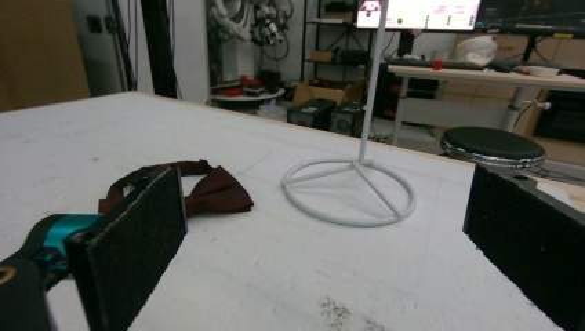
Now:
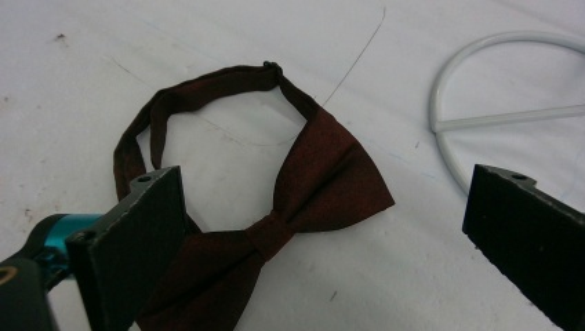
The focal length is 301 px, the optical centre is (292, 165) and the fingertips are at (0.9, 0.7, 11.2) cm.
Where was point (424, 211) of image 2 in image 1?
[273, 212]
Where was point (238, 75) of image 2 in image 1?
[185, 165]
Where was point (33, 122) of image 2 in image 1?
[66, 184]
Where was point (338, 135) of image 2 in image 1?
[227, 175]
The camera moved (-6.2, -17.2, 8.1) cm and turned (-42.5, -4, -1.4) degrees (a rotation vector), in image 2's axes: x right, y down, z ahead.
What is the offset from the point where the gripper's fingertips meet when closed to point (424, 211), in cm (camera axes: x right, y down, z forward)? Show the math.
In image 1: (273, 212)
Lens distortion: small
Without the rotation = (273, 212) rotated by (42.5, 4, 1.4) degrees = (295, -35)
Parallax in y = -35 - 211 = -246 px
Pixels from centre = -35 - 165 = -200 px
Depth = (focal length * move down - pixels from centre * move ahead) / parallax = (301 * (-17.2) - (-200) * 8.1) / (-246) = (-5177.2 - (-1620)) / (-246) = -3557.2 / (-246) = 14.5 cm
Right of the camera = (x - centre x) * depth / focal length = (424 - 292) * 14.5 / 301 = 6.4 cm
Down from the camera = (y - centre y) * depth / focal length = (211 - 165) * 14.5 / 301 = 2.2 cm
Offset = (right, down, depth) - fingertips = (6.4, 2.2, 14.5) - (0.9, 0.7, 11.2) = (5.5, 1.5, 3.3) cm
Between the fingers? no
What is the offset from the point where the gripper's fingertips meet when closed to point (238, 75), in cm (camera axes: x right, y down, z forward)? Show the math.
In image 1: (185, 165)
Lens distortion: small
Without the rotation = (185, 165) rotated by (42.5, 4, 1.4) degrees = (179, -111)
Parallax in y = -111 - 75 = -186 px
Pixels from centre = -111 - 165 = -276 px
Depth = (focal length * move down - pixels from centre * move ahead) / parallax = (301 * (-17.2) - (-276) * 8.1) / (-186) = (-5177.2 - (-2235.6)) / (-186) = -2941.6 / (-186) = 15.8 cm
Right of the camera = (x - centre x) * depth / focal length = (238 - 292) * 15.8 / 301 = -2.8 cm
Down from the camera = (y - centre y) * depth / focal length = (75 - 165) * 15.8 / 301 = -4.7 cm
Offset = (right, down, depth) - fingertips = (-2.8, -4.7, 15.8) - (0.9, 0.7, 11.2) = (-3.7, -5.4, 4.6) cm
Between the fingers? no
